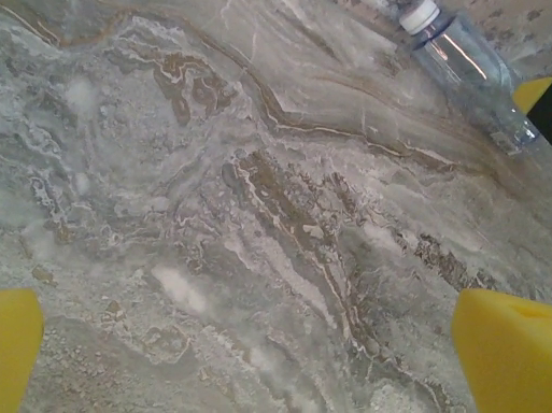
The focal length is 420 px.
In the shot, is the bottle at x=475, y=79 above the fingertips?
yes
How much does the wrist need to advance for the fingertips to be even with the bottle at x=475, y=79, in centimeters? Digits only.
33.1
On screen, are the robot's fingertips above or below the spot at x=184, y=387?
above
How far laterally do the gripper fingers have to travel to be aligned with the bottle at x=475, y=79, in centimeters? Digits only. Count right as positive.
22.2
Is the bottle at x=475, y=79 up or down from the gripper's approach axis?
down
